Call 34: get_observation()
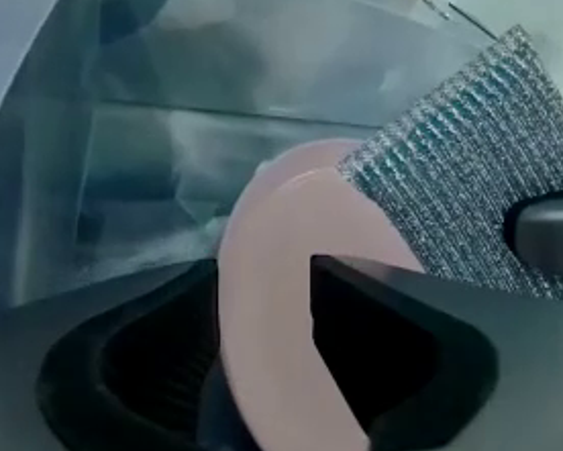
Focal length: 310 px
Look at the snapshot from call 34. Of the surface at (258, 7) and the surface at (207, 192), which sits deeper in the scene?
the surface at (207, 192)

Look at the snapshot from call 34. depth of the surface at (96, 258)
0.15 m

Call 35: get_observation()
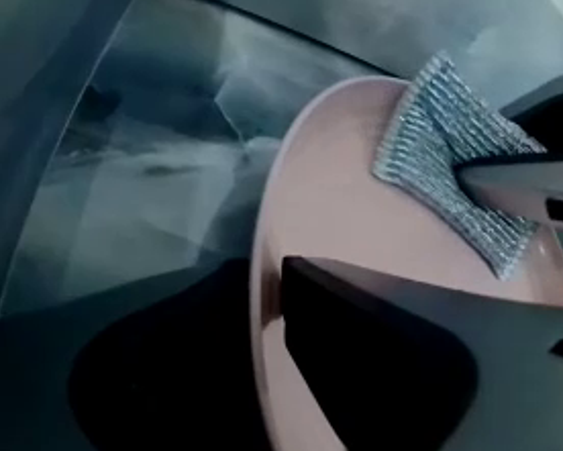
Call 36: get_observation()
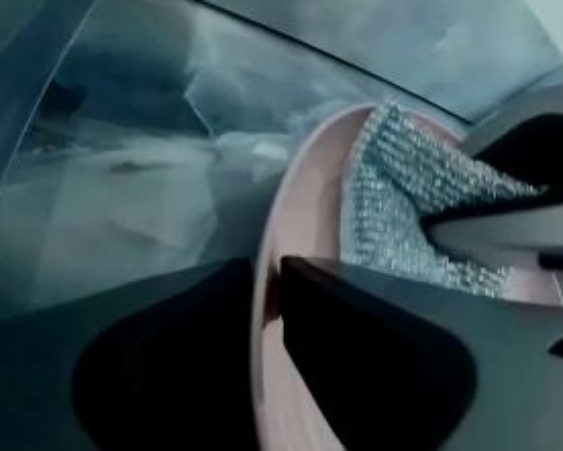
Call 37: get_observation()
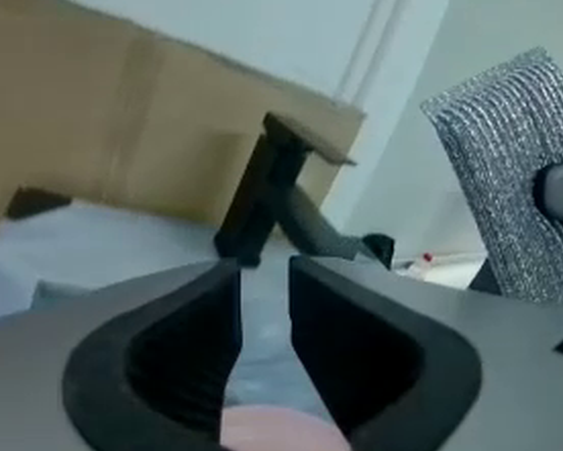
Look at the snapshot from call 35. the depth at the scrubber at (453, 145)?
0.17 m

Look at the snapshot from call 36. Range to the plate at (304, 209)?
0.14 m

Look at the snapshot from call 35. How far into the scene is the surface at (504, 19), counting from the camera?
0.16 m

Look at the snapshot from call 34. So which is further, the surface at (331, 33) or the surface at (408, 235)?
the surface at (331, 33)

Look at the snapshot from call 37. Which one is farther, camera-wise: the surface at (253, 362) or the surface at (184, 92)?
the surface at (253, 362)

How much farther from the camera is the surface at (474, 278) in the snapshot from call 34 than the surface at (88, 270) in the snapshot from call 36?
0.04 m

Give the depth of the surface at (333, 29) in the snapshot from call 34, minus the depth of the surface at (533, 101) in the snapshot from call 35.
0.03 m

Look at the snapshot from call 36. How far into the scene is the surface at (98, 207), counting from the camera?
0.10 m

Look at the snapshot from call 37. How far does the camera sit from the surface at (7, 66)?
0.21 m

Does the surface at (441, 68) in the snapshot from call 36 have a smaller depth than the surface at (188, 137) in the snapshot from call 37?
yes

